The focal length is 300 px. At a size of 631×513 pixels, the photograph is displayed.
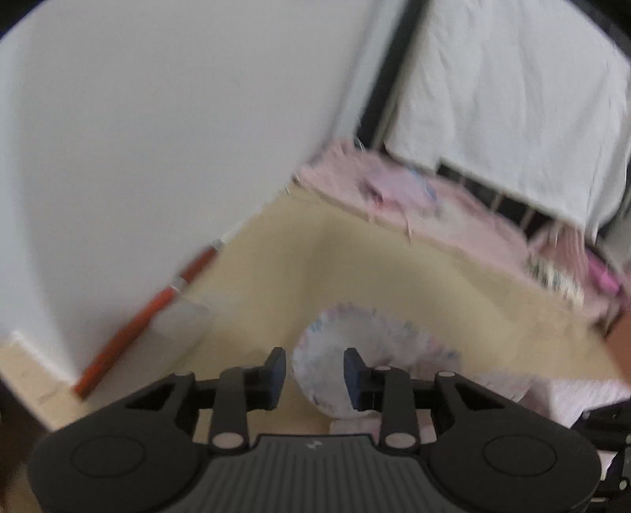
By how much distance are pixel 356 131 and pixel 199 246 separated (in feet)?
2.34

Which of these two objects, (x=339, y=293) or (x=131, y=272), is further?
(x=339, y=293)

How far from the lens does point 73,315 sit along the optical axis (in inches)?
4.31

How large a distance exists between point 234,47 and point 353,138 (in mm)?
715

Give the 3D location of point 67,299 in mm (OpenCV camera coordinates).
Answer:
(-118, 7, 102)

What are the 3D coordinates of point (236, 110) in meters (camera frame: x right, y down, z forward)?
(-0.063, -0.140, 0.199)

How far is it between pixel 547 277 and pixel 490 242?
163mm

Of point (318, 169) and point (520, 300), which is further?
point (318, 169)

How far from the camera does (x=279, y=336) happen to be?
0.713 feet

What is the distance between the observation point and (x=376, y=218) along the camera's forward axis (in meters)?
0.47

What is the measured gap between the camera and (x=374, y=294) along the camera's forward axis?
301mm

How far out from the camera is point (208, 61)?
0.13 metres

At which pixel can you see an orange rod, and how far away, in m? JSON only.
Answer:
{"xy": [138, 320], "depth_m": 0.168}

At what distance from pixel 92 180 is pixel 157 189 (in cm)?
5.6

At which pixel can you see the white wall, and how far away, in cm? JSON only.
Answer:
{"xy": [157, 138], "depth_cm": 12.8}

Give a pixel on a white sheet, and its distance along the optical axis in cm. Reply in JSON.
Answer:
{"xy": [512, 91], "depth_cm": 49.1}

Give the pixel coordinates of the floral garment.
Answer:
(326,358)

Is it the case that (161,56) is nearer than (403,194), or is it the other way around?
(161,56)

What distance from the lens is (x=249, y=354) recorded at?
0.640ft

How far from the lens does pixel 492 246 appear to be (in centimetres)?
56.6

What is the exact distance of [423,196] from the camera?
0.53 meters
